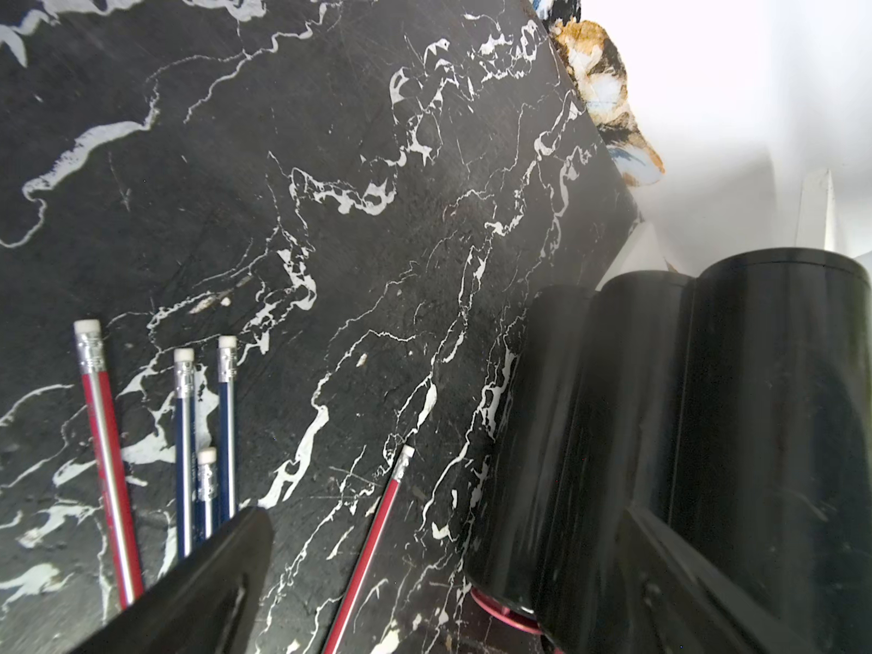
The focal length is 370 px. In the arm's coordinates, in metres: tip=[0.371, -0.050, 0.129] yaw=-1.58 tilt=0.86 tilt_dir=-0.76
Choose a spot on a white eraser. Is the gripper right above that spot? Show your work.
White eraser: at (84, 325)
Going straight down, the gripper lands at: (301, 449)
Error right in the image ≈ -0.084 m
Error up in the image ≈ 0.053 m
Image right, in the arm's axes = (cos(yaw), sin(yaw)) = (cos(-1.58), sin(-1.58)) = (-0.009, -1.000)
Image up, in the arm's axes = (-sin(yaw), cos(yaw)) = (1.000, -0.009)
Move = error right × image right + error up × image up = -0.084 × (-0.009, -1.000) + 0.053 × (1.000, -0.009) = (0.054, 0.084) m
Goal = tip + move = (0.371, -0.050) + (0.054, 0.084) = (0.425, 0.034) m
Length of the move = √(0.054² + 0.084²) = 0.100 m
Lined up (within 0.02 m)? 0.100 ≥ 0.02, so no
